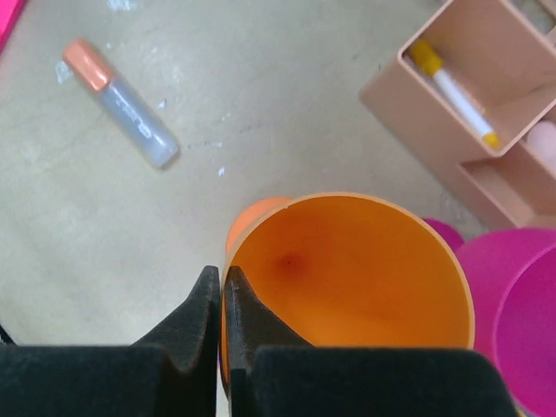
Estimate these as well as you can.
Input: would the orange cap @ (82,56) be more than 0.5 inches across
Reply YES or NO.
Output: YES.
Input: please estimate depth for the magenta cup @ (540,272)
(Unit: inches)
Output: About 8.4 inches.
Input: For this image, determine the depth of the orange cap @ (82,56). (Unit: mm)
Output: About 309 millimeters.
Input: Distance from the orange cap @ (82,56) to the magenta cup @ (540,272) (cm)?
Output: About 33.2 centimeters.
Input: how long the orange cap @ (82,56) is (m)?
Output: About 0.042 meters.
